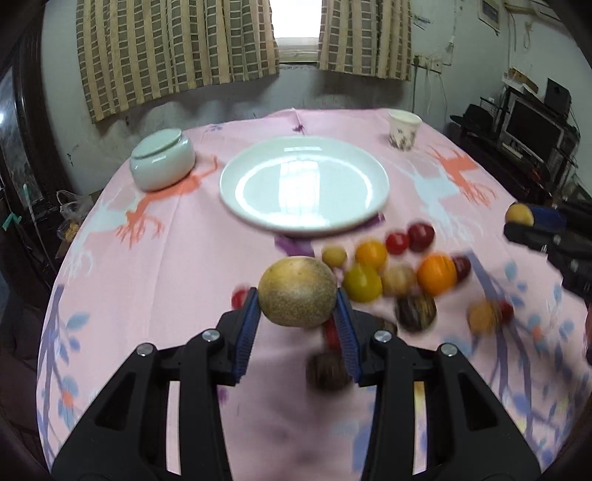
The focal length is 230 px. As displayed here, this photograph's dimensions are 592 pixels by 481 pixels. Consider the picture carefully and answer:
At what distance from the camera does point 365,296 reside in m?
0.20

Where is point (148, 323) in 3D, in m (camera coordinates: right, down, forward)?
(-0.162, 0.097, 0.197)

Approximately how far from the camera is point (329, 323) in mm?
187

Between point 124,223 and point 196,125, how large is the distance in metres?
0.81

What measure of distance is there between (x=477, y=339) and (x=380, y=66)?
0.99 metres

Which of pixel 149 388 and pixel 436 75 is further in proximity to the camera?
pixel 436 75

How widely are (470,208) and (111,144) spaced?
4.680 ft

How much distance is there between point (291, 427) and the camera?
138mm

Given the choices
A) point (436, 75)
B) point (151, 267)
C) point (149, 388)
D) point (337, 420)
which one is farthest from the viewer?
point (436, 75)

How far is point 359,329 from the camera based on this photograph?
0.08 metres

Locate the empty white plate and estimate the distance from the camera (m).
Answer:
(307, 162), 0.399 m

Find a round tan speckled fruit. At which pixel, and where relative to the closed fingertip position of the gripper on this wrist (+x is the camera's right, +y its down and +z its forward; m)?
(296,292), offset (0.000, -0.008, -0.027)

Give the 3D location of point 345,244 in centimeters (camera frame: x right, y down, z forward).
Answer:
(6.0, 1.1, 27.5)

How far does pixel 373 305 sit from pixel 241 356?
0.584ft

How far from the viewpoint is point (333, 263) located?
240 mm

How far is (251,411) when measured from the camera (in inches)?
5.82

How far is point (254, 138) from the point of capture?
1.537 feet

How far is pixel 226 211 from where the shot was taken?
12.26 inches

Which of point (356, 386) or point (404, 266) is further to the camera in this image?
point (404, 266)
